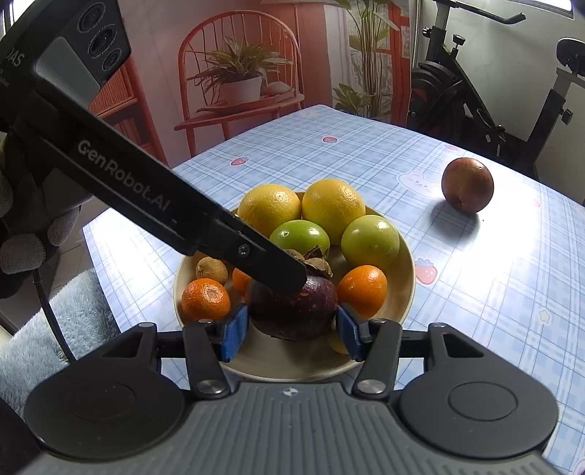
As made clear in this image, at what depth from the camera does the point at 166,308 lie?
228 millimetres

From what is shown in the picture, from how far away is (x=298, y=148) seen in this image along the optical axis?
434mm

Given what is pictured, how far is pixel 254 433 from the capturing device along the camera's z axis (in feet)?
0.140

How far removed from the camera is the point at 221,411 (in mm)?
48

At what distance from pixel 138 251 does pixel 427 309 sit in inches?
12.25

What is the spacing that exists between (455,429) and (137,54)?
960 mm

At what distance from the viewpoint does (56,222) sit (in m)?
0.099

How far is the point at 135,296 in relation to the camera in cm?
24.1

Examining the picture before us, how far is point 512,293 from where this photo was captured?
18.6 centimetres

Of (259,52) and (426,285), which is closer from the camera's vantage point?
(426,285)

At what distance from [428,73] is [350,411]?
4.236 feet

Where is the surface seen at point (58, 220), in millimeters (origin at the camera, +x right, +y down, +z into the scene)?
(-115, -10, 100)

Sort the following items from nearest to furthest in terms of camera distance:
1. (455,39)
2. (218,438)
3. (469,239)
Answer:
1. (218,438)
2. (469,239)
3. (455,39)

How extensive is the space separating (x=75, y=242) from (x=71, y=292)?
1243 mm

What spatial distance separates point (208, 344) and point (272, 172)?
0.330 m

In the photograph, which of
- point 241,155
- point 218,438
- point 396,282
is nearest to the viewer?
point 218,438

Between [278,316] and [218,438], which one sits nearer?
[218,438]

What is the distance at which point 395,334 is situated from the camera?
0.084 m

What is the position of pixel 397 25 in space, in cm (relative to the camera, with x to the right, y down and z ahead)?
(43.0, -85.8, 76.2)

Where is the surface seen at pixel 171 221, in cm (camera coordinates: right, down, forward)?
(-3.4, -0.6, 7.3)

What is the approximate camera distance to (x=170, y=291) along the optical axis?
0.796ft

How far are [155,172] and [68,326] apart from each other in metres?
0.288
